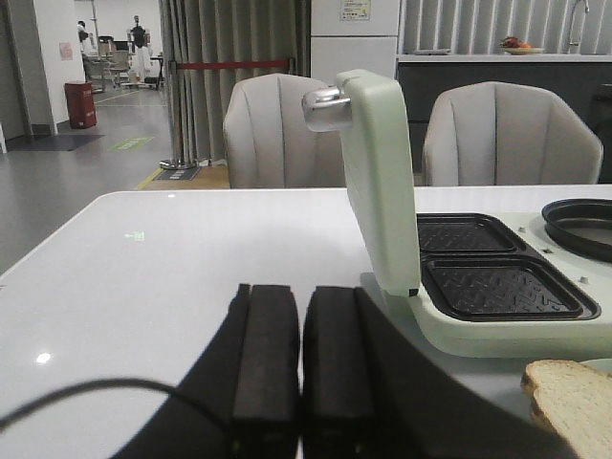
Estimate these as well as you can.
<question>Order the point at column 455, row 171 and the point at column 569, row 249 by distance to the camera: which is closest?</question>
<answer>the point at column 569, row 249</answer>
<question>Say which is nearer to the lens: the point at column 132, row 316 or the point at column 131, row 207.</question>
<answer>the point at column 132, row 316</answer>
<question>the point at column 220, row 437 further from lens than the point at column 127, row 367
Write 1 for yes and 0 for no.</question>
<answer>0</answer>
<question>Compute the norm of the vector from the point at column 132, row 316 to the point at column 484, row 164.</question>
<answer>about 1.16 m</answer>
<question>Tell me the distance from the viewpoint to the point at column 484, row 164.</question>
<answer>about 1.39 m</answer>
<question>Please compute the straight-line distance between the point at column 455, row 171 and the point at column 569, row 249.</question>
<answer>about 0.88 m</answer>
